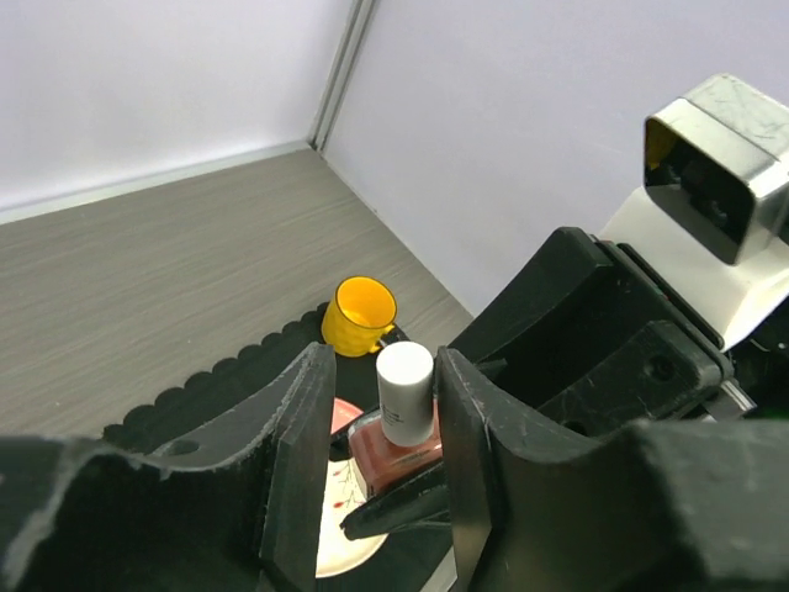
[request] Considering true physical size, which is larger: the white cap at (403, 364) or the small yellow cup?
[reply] The small yellow cup.
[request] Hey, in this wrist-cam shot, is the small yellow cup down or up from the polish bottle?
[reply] Up.
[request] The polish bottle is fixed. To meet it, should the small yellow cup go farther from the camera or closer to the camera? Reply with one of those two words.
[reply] Closer.
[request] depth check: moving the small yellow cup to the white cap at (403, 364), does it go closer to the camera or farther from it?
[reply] Closer.
